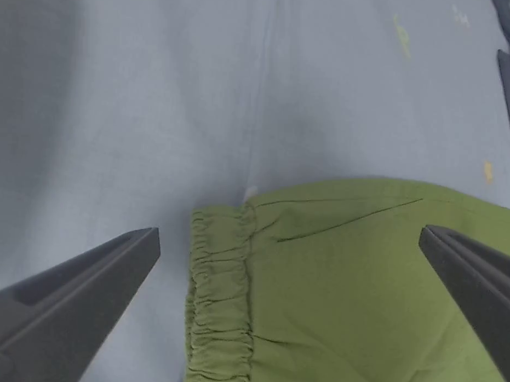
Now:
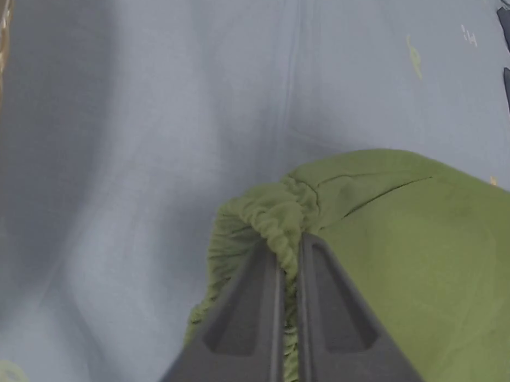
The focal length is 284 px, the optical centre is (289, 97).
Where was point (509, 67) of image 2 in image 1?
[502, 48]
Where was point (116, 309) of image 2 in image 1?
hidden
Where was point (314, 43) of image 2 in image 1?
[292, 20]
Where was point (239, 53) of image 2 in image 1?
[209, 30]
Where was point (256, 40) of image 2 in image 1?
[227, 17]
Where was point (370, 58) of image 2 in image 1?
[353, 36]
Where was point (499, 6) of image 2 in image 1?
out of view
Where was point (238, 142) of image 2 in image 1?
[207, 123]
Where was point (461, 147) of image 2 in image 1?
[453, 129]
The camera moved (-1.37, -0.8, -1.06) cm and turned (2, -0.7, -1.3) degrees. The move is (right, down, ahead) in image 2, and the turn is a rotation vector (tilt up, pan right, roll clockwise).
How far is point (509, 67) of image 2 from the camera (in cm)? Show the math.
Match in image 1: (502, 48)
Lens distortion: too large to triangulate
Depth ≈ 51.2 cm
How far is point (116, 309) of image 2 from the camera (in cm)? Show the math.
Match in image 1: hidden, so can't triangulate
Depth ≈ 10.4 cm
